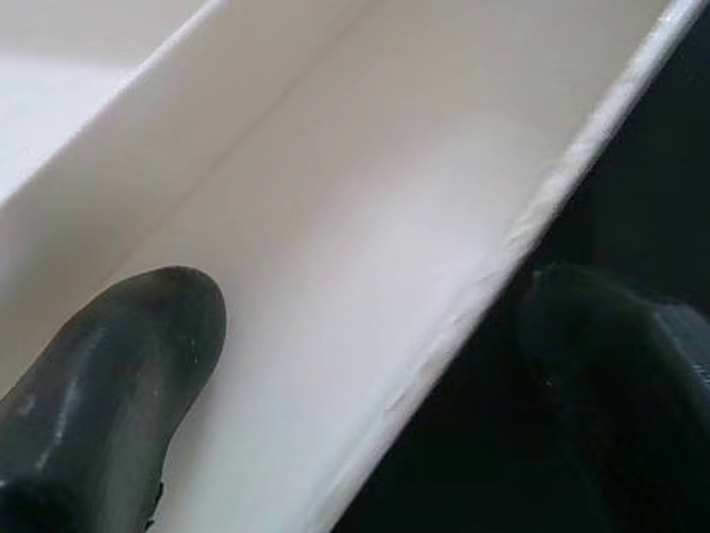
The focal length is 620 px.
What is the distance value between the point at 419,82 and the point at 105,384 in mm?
97

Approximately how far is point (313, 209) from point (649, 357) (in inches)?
2.72

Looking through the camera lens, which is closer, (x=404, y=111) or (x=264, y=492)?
(x=264, y=492)

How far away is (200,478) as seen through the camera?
96 mm

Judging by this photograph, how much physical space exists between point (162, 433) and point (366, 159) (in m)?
0.071

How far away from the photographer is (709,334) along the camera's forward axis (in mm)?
70

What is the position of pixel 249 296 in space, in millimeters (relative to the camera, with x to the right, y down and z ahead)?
(-19, 5, 112)

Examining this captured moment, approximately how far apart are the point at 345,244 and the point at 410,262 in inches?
0.51

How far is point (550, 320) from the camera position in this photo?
90mm

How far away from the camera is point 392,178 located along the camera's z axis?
0.405 ft

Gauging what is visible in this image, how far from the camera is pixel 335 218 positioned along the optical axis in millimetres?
120

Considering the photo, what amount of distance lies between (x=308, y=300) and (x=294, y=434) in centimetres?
2.5

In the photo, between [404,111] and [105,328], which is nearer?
[105,328]

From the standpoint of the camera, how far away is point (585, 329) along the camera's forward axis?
0.269ft

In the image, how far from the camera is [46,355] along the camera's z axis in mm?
66

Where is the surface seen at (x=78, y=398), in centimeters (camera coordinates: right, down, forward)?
(-2.8, 1.4, 6.1)

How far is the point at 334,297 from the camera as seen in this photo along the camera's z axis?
0.368 feet

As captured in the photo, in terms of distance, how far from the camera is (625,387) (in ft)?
0.241

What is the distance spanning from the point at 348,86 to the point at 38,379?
9.4 centimetres

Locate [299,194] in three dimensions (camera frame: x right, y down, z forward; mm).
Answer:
(-11, -15, 123)
